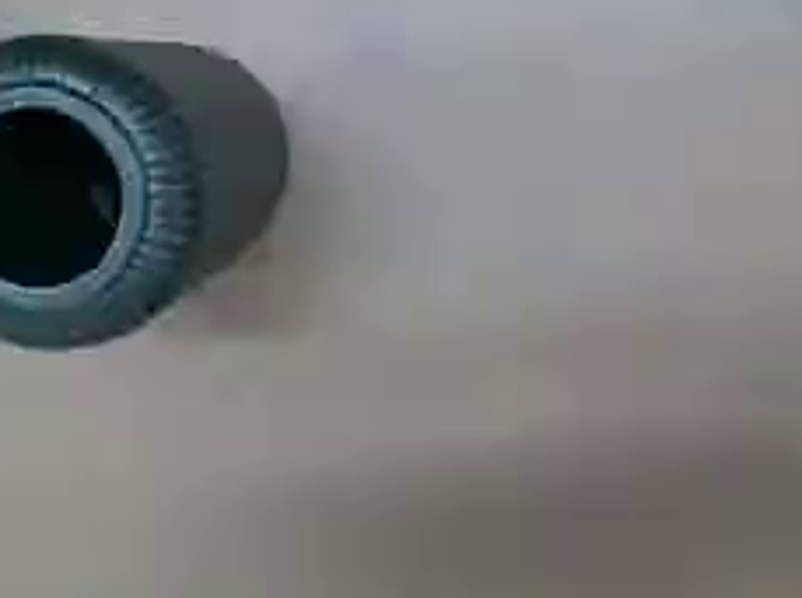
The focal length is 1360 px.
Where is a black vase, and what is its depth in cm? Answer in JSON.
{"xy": [75, 173], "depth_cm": 45.4}
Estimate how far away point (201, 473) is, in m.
0.606
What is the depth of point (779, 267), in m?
0.581
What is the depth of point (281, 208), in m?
0.588
